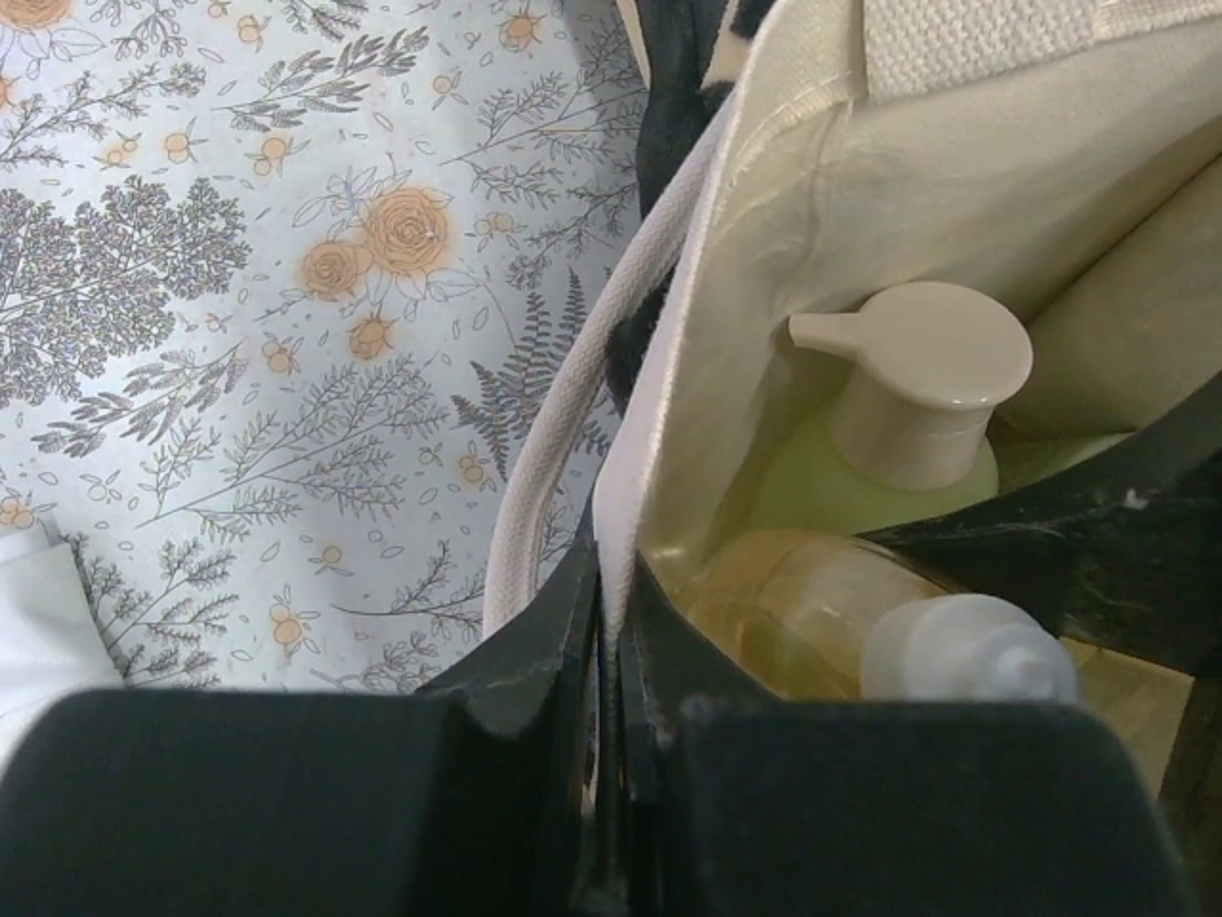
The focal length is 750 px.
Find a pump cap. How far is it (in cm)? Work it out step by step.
Position in the image: (951, 648)
Opposite edges: (864, 646), (1062, 649)
Span in the image = √((1062 − 864)² + (649 − 646)²) = 198 px
Physical span ≈ 3.3 cm
Distance from the camera = focal length × physical span ÷ span in the image = 750 × 3.3 ÷ 198 = 12.5 cm
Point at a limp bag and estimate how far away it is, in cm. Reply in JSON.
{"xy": [1016, 151], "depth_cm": 18.4}
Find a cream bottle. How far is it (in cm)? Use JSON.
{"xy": [898, 453], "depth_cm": 21.7}
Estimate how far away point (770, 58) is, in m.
0.13
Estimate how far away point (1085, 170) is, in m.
0.20
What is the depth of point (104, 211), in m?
0.36
